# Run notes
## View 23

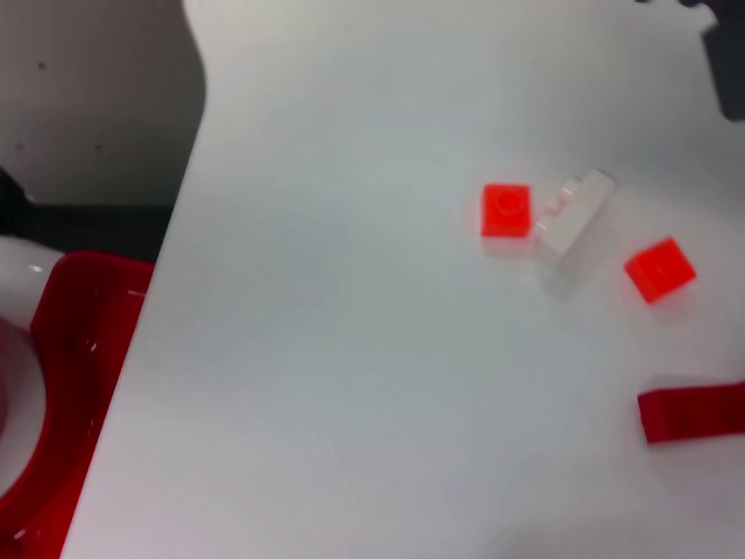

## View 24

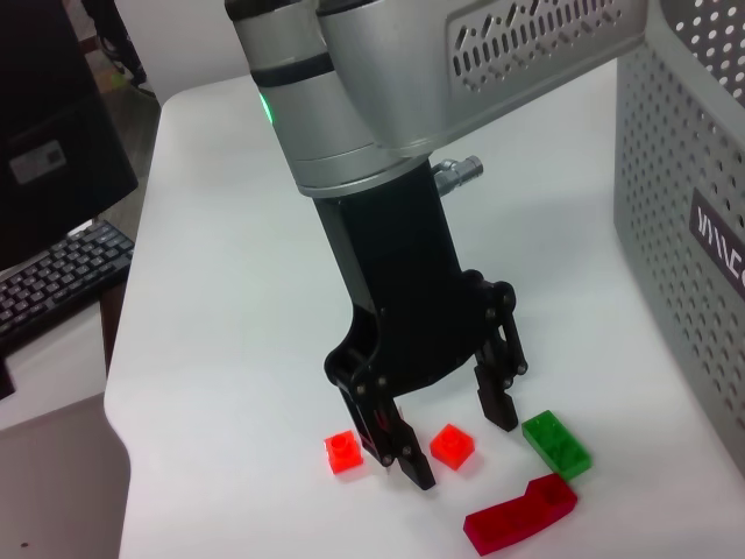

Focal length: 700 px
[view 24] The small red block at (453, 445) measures 0.02 meters across.
